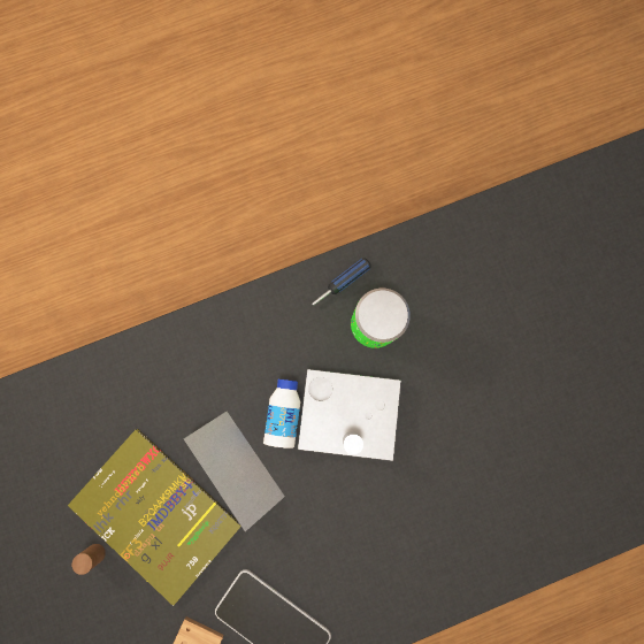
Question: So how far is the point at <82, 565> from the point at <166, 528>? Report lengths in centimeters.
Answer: About 12 centimetres.

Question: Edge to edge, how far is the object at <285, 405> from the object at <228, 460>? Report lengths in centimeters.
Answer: About 3 centimetres.

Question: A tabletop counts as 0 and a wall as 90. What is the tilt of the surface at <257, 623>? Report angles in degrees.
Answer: About 0 degrees.

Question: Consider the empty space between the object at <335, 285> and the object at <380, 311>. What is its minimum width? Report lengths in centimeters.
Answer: About 3 centimetres.

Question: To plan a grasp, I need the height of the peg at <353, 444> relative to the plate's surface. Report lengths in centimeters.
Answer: About 5 centimetres.

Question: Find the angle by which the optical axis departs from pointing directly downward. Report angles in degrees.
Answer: About 7 degrees.

